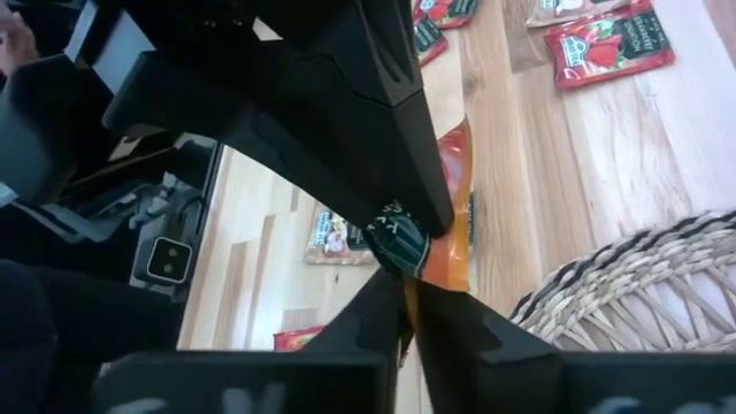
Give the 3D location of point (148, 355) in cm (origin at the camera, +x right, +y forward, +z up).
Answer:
(-2.1, 3.6, -1.4)

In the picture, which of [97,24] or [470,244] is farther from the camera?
[470,244]

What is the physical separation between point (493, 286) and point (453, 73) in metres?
0.20

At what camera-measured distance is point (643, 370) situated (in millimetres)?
36

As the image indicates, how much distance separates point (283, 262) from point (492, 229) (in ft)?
0.65

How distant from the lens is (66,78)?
3.98 inches

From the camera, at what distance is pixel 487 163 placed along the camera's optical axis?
0.986ft

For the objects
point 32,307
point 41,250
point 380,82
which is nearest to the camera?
point 380,82

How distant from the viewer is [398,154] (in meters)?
0.09

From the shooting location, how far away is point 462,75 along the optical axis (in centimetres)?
34.6

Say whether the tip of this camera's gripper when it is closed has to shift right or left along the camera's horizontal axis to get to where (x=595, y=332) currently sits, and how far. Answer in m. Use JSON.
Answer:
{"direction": "right", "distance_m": 0.123}

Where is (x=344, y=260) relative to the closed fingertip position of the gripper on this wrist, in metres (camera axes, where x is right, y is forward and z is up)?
(-0.033, 0.218, -0.026)

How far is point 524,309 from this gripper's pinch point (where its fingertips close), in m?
0.17

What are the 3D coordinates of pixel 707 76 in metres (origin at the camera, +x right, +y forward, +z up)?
(0.225, 0.247, 0.088)

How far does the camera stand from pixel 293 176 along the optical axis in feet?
0.31

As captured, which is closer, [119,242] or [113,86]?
[113,86]

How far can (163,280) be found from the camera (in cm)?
39.4

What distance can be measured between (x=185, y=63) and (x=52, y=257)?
1723mm

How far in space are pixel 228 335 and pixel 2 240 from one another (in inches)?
56.57

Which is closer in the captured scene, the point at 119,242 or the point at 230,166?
the point at 230,166

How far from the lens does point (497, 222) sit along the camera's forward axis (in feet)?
0.91

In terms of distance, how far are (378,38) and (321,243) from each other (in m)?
0.28

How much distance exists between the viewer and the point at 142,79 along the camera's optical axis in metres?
0.08

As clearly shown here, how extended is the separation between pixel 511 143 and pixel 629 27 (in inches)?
4.86

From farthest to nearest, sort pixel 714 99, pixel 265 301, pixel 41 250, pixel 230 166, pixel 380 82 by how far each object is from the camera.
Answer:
pixel 41 250 → pixel 230 166 → pixel 265 301 → pixel 714 99 → pixel 380 82

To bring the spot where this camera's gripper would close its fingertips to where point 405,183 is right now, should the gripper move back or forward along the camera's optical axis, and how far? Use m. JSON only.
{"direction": "back", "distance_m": 0.020}

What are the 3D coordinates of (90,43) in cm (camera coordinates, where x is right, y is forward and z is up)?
(-6.5, 8.6, 3.9)
